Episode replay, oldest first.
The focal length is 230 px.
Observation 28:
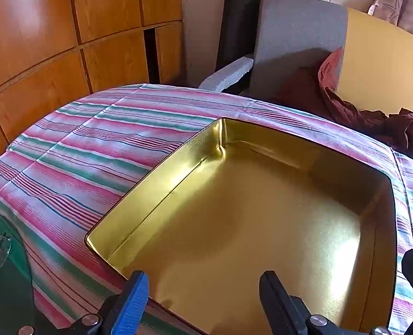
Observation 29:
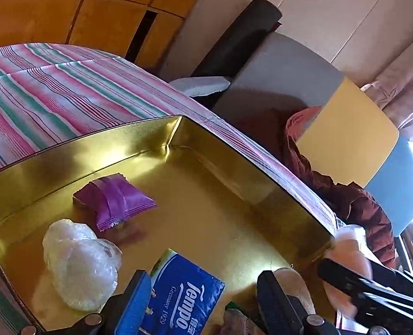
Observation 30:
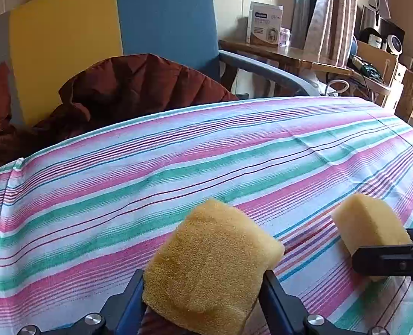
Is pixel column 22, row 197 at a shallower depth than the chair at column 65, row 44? yep
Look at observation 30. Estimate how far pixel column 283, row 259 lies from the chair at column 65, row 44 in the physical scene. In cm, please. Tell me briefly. Roughly 81.1 cm in a straight line.
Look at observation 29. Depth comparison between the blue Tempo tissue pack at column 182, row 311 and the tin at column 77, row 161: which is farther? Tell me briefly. The tin is the farther one.
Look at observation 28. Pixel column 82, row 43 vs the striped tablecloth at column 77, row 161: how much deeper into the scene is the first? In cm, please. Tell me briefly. Close to 30.1 cm.
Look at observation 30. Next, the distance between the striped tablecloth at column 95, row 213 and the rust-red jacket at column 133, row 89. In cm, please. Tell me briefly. Close to 32.8 cm.
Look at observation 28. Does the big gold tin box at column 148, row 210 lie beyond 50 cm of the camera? nope
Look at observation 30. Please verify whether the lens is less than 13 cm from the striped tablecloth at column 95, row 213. nope
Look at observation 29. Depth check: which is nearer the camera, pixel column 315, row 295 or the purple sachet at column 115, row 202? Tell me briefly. Should be the purple sachet at column 115, row 202.
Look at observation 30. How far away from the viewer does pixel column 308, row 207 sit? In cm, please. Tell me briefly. The depth is 18.6 cm.
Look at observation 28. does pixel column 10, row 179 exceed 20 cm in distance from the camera yep
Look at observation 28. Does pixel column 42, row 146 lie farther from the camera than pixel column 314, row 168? yep
